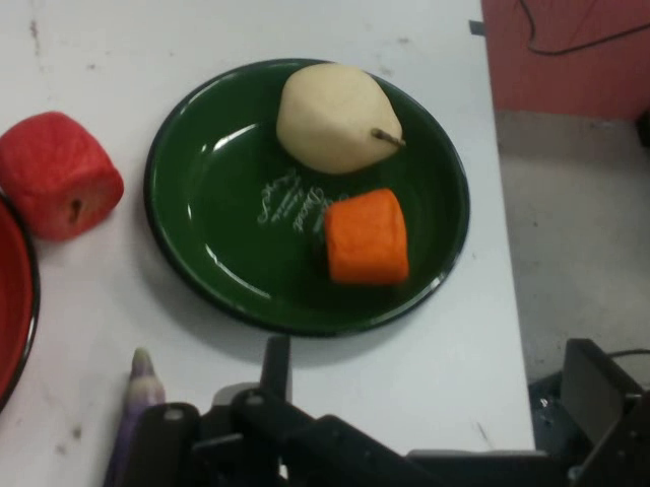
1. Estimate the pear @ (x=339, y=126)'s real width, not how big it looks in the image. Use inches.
3.1 inches
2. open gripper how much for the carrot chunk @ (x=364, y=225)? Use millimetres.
48 millimetres
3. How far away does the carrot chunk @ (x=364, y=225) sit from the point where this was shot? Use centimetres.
38.2 centimetres
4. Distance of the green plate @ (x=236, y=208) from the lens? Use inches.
17.1 inches
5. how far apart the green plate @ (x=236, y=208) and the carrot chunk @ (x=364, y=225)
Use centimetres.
10.3 centimetres
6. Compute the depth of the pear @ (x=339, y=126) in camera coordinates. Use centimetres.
41.2 centimetres
